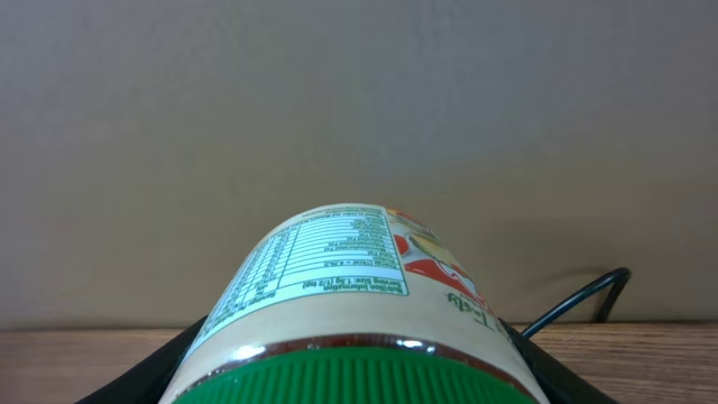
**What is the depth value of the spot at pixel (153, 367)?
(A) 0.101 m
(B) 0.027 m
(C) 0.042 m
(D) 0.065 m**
D

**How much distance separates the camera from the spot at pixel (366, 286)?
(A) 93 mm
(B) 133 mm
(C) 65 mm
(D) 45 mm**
C

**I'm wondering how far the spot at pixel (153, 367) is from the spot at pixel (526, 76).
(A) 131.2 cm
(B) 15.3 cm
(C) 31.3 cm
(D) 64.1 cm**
B

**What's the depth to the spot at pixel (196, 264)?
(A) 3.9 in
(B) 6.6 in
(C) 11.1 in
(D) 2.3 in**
C

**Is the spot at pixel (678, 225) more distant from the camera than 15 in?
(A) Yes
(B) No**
B

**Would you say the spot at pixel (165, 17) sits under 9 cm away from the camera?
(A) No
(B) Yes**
A

